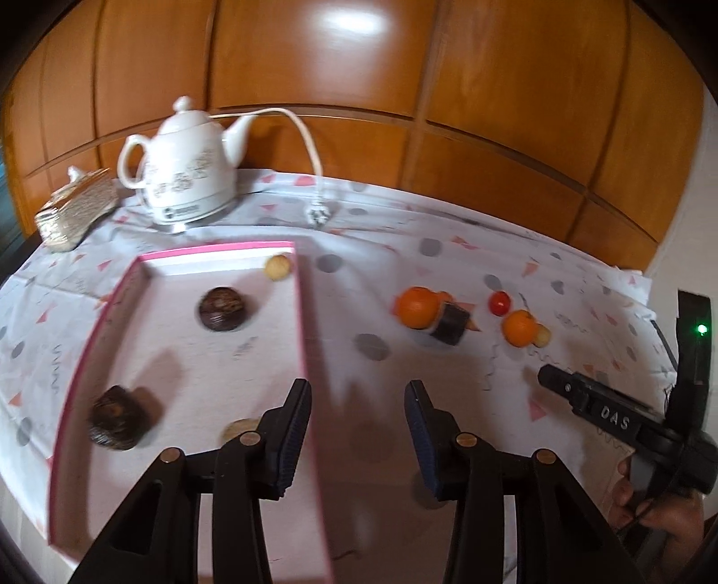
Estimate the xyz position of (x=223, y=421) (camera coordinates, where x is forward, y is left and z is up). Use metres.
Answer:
(0.159, 0.088, -0.072)

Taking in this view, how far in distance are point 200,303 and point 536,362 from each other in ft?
1.083

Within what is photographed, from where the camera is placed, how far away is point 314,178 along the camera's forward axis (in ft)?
1.351

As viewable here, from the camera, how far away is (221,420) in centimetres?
15.9

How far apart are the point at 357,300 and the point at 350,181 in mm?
254

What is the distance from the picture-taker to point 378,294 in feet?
0.899

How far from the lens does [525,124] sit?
12.81 inches

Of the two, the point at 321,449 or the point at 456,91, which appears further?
the point at 456,91

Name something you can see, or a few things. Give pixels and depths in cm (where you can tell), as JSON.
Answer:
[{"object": "small tan ball", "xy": [278, 267], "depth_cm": 25.8}, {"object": "pink-rimmed tray", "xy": [301, 314]}, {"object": "silver tissue box", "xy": [74, 208]}, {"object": "cherry tomato", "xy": [500, 302], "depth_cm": 28.1}, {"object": "dark cylinder", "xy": [450, 324], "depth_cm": 22.6}, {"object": "pale fruit", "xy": [239, 426]}]

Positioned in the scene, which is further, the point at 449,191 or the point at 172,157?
the point at 449,191

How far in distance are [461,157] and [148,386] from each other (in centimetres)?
52.6

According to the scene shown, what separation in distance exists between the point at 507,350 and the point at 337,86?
0.448 metres

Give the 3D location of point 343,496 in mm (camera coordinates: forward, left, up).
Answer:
(139, 7, -110)

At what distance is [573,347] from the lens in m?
0.275

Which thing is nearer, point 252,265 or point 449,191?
point 252,265

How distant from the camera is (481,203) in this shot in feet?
1.470

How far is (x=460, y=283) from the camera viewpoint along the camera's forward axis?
12.65 inches

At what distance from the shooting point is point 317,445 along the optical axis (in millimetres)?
160
